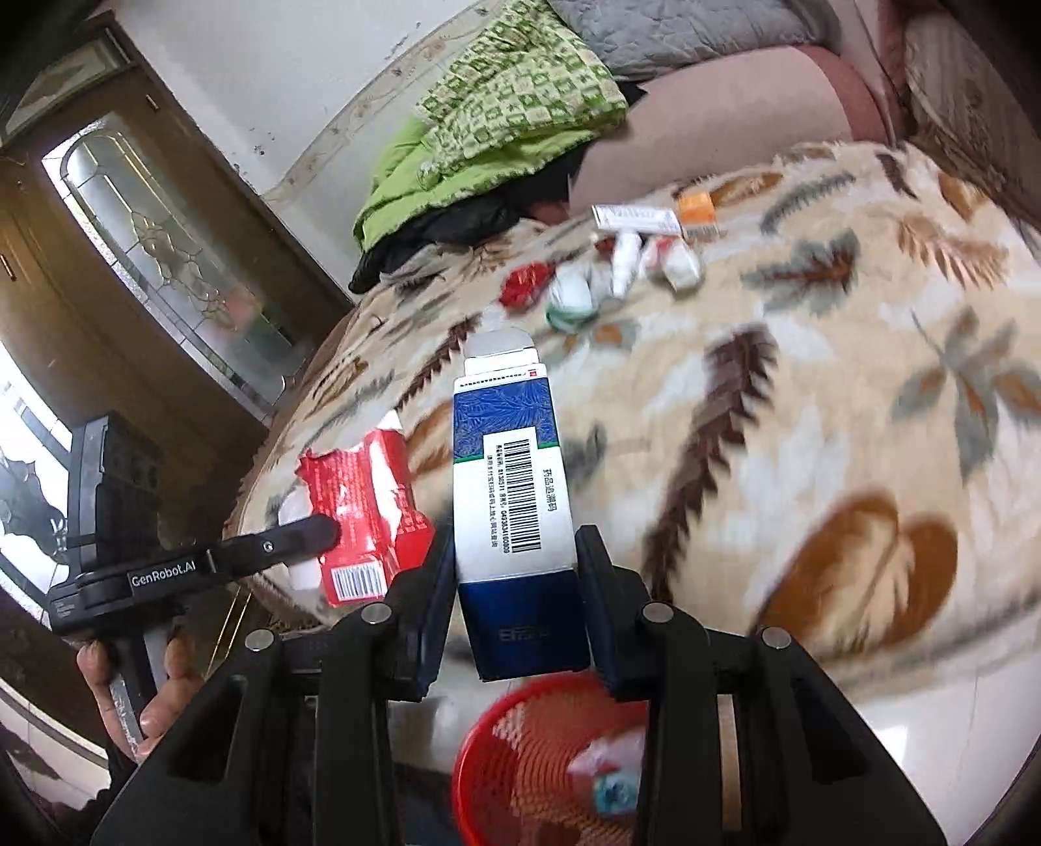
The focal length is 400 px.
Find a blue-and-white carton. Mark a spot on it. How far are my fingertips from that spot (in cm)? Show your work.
Where the fingertips would meet: at (521, 543), depth ≈ 12.9 cm
Blue-and-white carton: at (514, 535), depth ≈ 11.0 cm
Forward = object depth − fingertip depth = 11.0 − 12.9 = -1.9 cm
Right of the fingertips ≈ -0.2 cm
Down from the fingertips ≈ -0.8 cm
Total distance = √(forward² + right² + down²) = √((-1.9)² + (-0.2)² + (-0.8)²) = 2.1 cm
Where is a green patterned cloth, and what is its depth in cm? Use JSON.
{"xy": [526, 95], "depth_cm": 55.9}
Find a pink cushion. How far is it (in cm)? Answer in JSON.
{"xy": [714, 130], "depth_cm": 49.1}
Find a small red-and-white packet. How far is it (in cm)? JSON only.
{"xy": [363, 486], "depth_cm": 19.1}
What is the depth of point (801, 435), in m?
0.202
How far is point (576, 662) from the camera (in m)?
0.103
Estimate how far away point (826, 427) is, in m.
0.193
